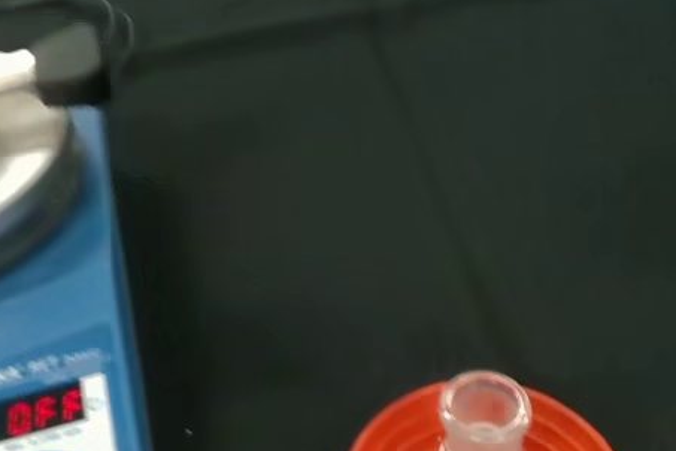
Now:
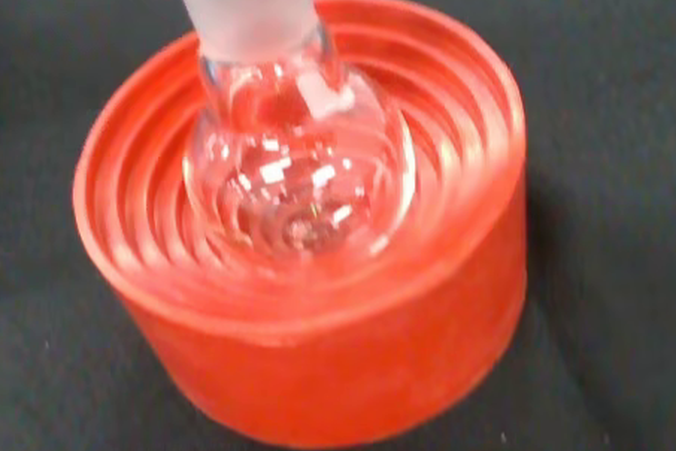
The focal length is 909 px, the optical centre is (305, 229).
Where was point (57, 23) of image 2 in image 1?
[262, 309]
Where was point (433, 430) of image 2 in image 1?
out of view
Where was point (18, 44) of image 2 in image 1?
[234, 323]
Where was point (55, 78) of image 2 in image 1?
[265, 359]
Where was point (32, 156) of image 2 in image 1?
[252, 425]
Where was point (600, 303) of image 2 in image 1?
out of view
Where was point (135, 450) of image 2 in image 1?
out of view
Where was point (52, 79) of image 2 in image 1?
[263, 360]
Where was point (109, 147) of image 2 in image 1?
out of view
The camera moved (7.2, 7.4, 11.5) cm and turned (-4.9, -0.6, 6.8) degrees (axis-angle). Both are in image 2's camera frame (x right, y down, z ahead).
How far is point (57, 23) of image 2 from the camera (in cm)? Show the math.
Same point in image 1: (262, 309)
Lens distortion: small
Corrected for the turn = (262, 309) rotated by (4.9, 0.6, -6.8) degrees = (277, 235)
Disparity in x = 277 - 57 = 220 px
Pixels from centre = 277 - 305 = -28 px
Depth = (focal length · move right - pixels from centre · move ahead) / disparity = (909 · 7.2 - (-28) · 11.5) / 220 = (6544.8 - (-322)) / 220 = 6866.8 / 220 = 31.2 cm
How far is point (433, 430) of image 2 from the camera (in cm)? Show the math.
Same point in image 1: out of view, so can't triangulate
Depth by eye ≈ 19.6 cm
